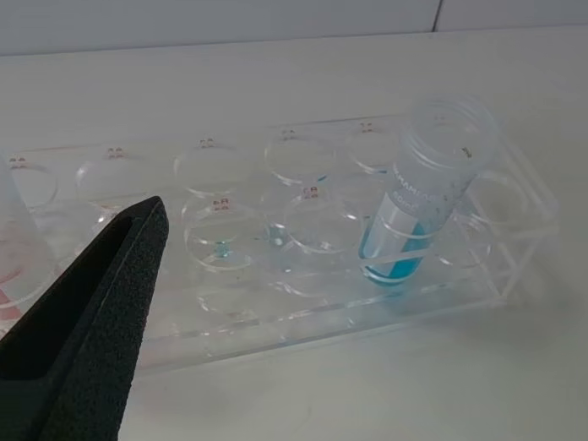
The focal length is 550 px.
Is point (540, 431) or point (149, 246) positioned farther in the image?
point (540, 431)

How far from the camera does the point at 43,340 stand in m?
0.08

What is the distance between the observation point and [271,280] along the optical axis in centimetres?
28.2

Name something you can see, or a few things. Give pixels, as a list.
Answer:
- clear rack (513, 184)

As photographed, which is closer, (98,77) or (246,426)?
(246,426)

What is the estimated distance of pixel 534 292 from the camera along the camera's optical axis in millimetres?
293

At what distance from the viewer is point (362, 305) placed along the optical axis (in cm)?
27.5

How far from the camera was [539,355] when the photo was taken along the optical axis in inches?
10.55

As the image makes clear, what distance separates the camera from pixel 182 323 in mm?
262

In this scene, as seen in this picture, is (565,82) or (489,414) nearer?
(489,414)

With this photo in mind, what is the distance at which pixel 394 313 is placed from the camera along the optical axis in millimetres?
279

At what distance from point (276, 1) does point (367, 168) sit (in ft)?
0.51

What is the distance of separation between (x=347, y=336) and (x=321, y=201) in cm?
8.8

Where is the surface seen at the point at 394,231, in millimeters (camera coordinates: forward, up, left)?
(224, -4, -42)

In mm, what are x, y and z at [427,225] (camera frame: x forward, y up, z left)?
(217, -2, -54)

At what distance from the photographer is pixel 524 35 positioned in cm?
47.4

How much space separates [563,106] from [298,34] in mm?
215

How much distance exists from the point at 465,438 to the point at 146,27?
13.37 inches
